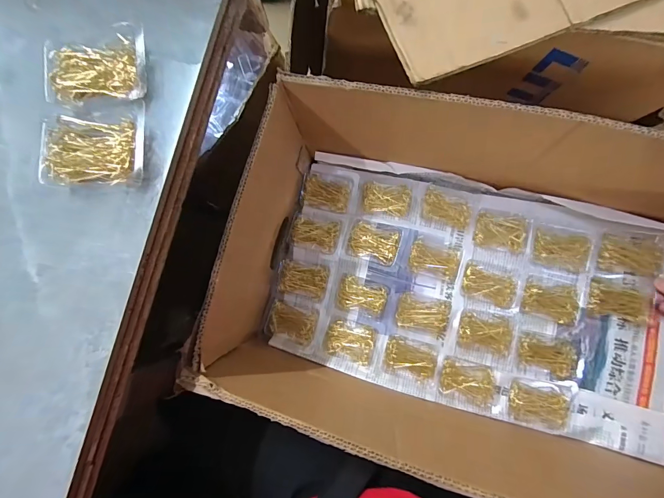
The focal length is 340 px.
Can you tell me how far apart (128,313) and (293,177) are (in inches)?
11.80

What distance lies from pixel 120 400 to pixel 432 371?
1.253 ft

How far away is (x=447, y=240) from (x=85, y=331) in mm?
461

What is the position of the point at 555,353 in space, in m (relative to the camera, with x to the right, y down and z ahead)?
(0.313, 0.147, 0.478)

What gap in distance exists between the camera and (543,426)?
0.469 metres

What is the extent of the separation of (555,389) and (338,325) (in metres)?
0.313

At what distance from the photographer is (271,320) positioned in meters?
0.536

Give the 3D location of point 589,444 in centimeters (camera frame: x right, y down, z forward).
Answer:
(35.5, 26.9, 47.0)

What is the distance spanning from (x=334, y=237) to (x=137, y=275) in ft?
0.996

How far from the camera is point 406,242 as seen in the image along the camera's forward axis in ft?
1.651

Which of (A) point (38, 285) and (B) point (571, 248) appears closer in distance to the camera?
(A) point (38, 285)

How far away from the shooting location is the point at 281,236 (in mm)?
543

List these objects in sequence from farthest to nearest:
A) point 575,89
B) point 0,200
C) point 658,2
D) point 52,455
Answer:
1. point 575,89
2. point 658,2
3. point 0,200
4. point 52,455

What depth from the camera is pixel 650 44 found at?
0.359 m

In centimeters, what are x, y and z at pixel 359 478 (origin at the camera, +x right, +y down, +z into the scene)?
(2.9, 24.3, 36.0)

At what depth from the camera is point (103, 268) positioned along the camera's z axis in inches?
10.92

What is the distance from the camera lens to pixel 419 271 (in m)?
0.525

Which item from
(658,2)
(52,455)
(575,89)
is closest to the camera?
(52,455)

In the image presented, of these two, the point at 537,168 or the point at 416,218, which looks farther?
the point at 416,218

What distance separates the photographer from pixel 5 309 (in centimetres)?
29.4

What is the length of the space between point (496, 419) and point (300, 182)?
453 millimetres

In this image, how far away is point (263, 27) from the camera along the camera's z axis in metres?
0.369

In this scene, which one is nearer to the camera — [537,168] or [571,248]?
[537,168]
